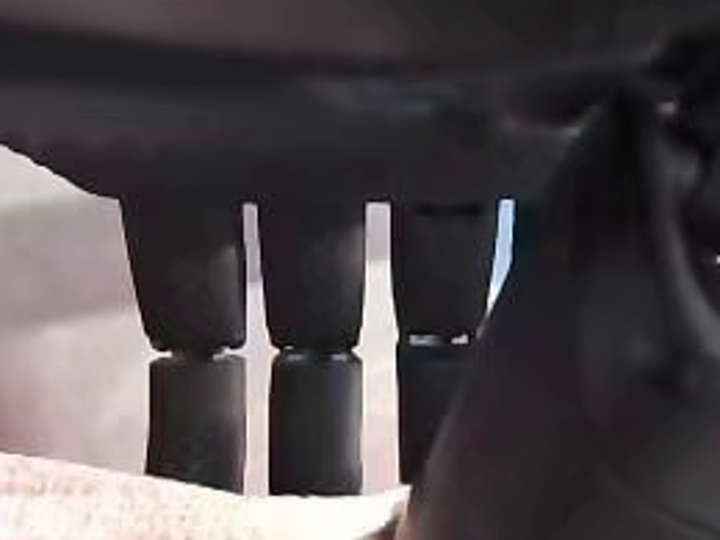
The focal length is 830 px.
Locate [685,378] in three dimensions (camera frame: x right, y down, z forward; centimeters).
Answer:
(1.9, 0.6, 4.7)

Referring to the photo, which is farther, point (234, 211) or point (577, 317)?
point (234, 211)

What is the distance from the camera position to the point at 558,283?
56mm

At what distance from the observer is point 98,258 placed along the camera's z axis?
6.54 inches

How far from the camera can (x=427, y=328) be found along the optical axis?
13.8cm

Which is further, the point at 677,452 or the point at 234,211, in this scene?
the point at 234,211

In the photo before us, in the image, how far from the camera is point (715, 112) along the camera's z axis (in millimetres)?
51

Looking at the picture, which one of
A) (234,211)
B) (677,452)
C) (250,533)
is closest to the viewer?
(677,452)

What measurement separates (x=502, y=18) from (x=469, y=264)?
0.086 m

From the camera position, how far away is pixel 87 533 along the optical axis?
107 millimetres

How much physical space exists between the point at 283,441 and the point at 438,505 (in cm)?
8.4

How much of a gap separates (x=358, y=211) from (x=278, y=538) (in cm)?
5.4

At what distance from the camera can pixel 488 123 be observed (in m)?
0.064

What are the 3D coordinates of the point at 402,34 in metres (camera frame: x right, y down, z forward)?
(0.003, -0.013, 0.051)

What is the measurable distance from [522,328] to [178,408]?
9.5 cm

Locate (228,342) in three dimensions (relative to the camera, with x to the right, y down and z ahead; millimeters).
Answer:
(-22, 12, 143)

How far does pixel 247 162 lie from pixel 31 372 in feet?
0.372

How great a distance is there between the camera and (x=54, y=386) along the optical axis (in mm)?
170

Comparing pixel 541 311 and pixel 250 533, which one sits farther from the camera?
pixel 250 533

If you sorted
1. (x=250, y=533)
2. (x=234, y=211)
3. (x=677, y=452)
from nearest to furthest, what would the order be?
(x=677, y=452) → (x=250, y=533) → (x=234, y=211)

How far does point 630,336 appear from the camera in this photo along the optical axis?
50 mm

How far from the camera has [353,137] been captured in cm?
6.6

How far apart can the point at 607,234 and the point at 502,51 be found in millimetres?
13
